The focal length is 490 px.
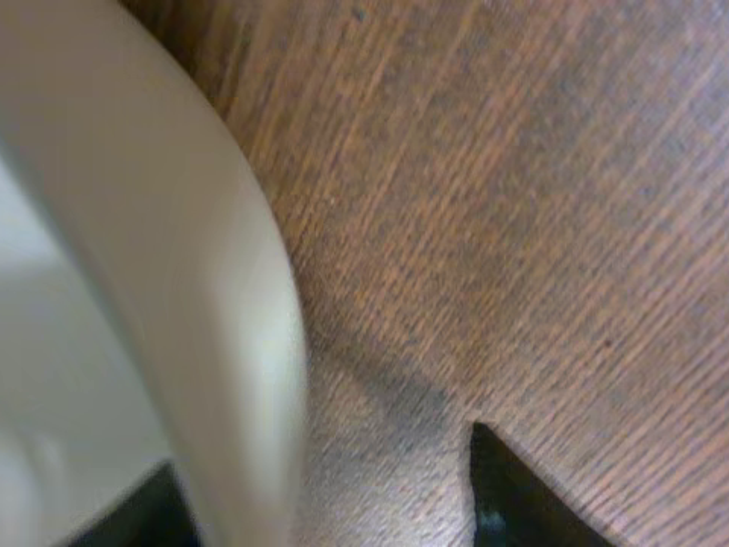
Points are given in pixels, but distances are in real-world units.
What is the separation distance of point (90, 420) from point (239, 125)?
89mm

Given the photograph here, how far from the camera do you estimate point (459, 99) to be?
85 millimetres

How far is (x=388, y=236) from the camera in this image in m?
0.096

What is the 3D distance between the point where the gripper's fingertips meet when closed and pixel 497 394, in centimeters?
3.6

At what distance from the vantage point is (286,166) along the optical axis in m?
0.095

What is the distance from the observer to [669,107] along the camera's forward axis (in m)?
0.079

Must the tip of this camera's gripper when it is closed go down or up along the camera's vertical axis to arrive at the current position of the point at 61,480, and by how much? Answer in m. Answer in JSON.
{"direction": "down", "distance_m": 0.026}

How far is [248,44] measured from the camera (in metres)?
0.088

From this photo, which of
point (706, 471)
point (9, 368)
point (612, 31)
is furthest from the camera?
point (9, 368)

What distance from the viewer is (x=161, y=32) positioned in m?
0.090

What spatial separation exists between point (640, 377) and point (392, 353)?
4.7 centimetres

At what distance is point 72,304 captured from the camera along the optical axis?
0.370ft

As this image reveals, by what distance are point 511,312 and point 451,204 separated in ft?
0.079

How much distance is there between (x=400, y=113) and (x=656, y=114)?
4.0 cm

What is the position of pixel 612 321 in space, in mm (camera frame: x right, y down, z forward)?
(45, 9, 93)

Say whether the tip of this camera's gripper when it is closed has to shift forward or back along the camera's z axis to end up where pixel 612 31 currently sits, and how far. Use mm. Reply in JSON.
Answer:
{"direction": "back", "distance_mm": 18}

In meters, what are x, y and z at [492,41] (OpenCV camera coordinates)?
(0.021, -0.037, 0.080)

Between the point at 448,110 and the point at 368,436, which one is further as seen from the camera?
the point at 368,436

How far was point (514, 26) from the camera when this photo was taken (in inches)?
3.11

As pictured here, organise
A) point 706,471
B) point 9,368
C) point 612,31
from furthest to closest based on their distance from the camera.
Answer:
point 9,368 → point 706,471 → point 612,31

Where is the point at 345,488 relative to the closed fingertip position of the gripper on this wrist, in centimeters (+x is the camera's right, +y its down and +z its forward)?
(0.2, 1.9, 2.8)

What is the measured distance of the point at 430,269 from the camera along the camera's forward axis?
97mm

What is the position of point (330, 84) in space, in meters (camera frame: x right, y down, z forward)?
(-0.006, -0.034, 0.088)

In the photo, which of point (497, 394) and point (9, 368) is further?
point (9, 368)

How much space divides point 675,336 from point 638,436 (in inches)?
0.90

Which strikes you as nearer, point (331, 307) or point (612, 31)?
point (612, 31)
